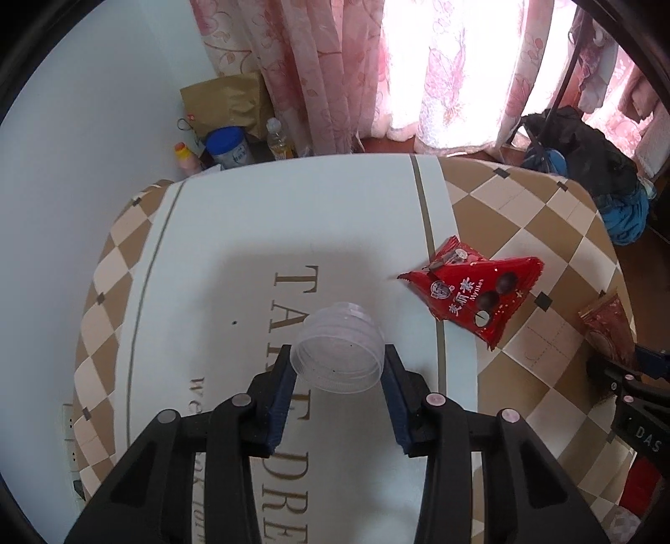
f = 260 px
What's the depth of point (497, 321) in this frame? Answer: ~11.8 cm.
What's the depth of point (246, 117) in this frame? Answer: ~66.6 cm.
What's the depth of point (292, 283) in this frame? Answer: ~16.0 cm.
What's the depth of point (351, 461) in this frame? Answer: ~11.6 cm.
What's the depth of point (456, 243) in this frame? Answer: ~15.4 cm.
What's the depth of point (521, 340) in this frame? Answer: ~12.9 cm.
